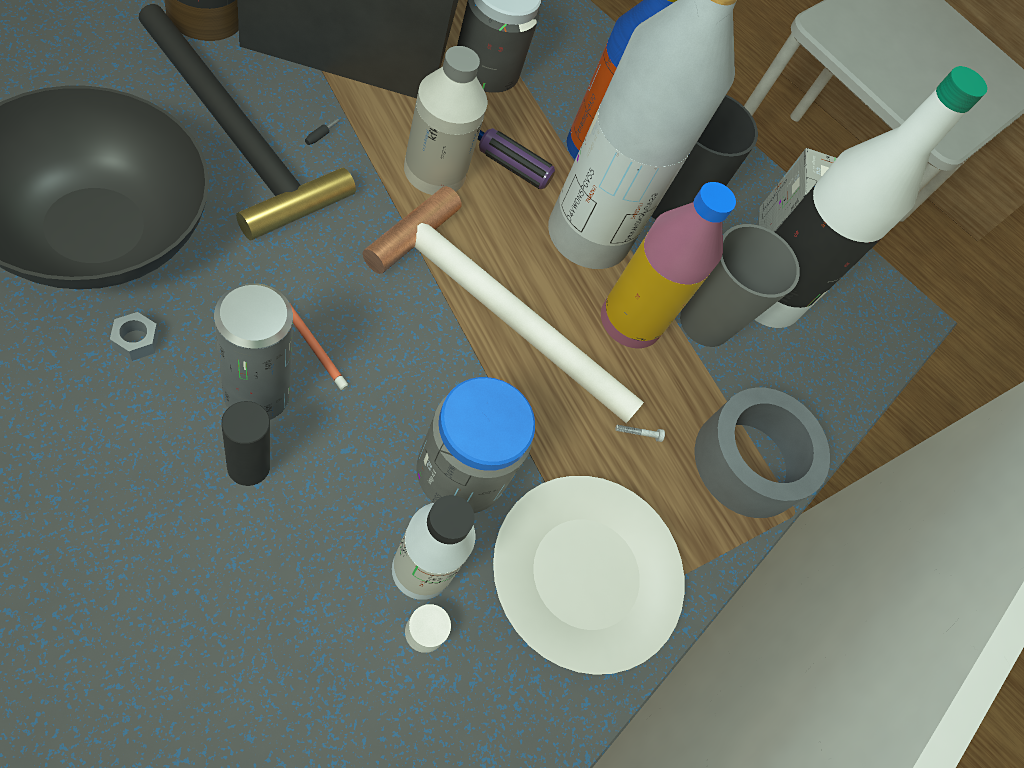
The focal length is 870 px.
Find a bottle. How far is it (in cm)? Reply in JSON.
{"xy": [866, 195], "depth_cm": 71.9}
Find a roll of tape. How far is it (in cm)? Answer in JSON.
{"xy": [786, 434], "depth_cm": 80.3}
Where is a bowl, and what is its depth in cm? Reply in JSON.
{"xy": [94, 186], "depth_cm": 76.6}
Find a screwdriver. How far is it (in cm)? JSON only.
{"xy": [516, 158], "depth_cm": 87.0}
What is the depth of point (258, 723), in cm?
61.1
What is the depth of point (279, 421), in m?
0.714
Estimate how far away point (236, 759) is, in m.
0.598
